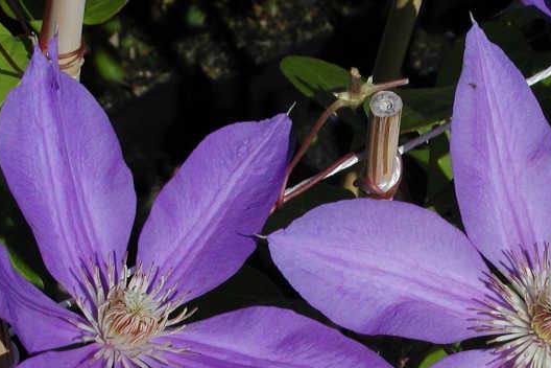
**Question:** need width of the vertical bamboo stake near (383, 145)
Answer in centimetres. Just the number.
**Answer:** 0.8

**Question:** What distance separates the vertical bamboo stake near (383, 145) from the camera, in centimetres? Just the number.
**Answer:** 44.7

